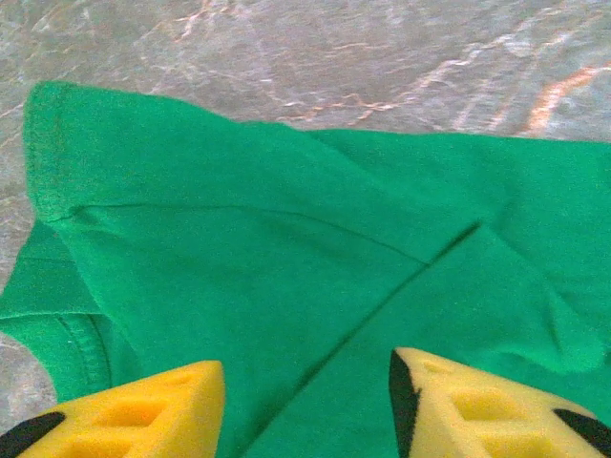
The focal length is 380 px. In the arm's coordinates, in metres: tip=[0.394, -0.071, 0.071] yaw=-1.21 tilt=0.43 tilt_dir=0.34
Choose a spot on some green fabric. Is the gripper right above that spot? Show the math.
Green fabric: at (279, 252)
Going straight down, the gripper lands at: (305, 317)
Error right in the image: about -0.009 m
Error up in the image: about 0.026 m
Image right, in the arm's axes = (cos(yaw), sin(yaw)) = (cos(-1.21), sin(-1.21)) = (0.353, -0.936)
Image up, in the arm's axes = (-sin(yaw), cos(yaw)) = (0.936, 0.353)
Move = error right * image right + error up * image up = -0.009 * (0.353, -0.936) + 0.026 * (0.936, 0.353) = (0.021, 0.018) m
Goal = tip + move = (0.394, -0.071) + (0.021, 0.018) = (0.415, -0.053) m
Distance to move = sqrt(0.021^2 + 0.018^2) = 0.028 m
Lined up (within 0.02 m)? 0.028 >= 0.02, so no
